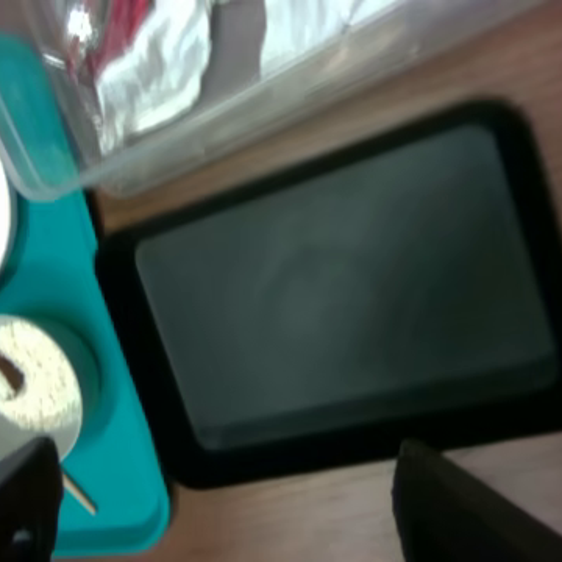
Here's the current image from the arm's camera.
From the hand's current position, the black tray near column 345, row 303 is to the right.
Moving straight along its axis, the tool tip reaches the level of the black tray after 22.8 cm.
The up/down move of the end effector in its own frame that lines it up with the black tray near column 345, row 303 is 8.3 cm down.
